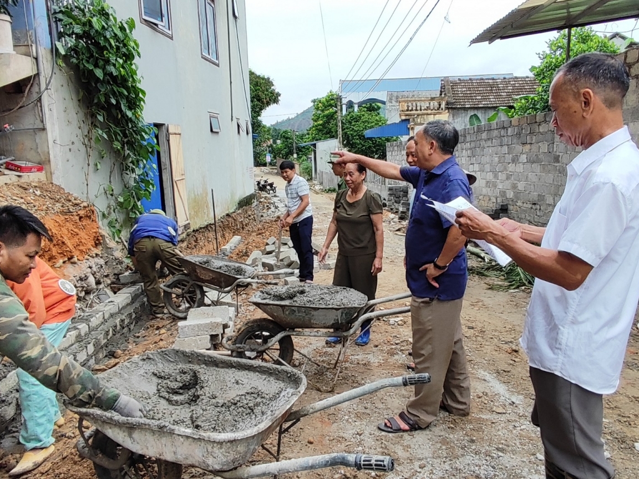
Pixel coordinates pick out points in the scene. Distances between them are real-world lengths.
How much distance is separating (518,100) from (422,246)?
13.8 m

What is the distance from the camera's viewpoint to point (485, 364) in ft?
14.6

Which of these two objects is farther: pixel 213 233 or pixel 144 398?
pixel 213 233

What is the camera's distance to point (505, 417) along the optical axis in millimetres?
3452

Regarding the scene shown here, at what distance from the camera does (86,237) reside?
5376 millimetres

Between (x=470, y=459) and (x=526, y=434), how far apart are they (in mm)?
538

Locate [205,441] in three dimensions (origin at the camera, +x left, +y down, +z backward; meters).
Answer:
(0.46, 0.83, -1.97)

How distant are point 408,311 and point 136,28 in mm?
5851

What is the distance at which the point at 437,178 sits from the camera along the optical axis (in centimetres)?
305

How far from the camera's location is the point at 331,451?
3.12 meters

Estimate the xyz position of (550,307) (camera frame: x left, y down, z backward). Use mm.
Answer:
(-892, 262, -1841)

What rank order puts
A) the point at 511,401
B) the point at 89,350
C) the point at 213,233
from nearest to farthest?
the point at 511,401 < the point at 89,350 < the point at 213,233

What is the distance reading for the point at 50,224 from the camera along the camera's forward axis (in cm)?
463

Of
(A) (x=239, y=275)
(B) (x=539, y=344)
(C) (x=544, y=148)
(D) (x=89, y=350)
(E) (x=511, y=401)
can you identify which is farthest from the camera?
(C) (x=544, y=148)

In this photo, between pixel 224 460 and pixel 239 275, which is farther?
pixel 239 275

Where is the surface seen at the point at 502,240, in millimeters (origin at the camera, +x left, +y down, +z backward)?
(-663, 3, -1732)

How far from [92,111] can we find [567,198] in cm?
556

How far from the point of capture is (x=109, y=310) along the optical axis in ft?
16.8

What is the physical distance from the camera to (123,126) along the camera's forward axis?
6.21 meters

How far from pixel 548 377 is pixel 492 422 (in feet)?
5.76

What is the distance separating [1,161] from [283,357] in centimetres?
343

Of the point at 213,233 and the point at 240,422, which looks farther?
the point at 213,233

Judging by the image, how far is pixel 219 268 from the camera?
19.1 ft
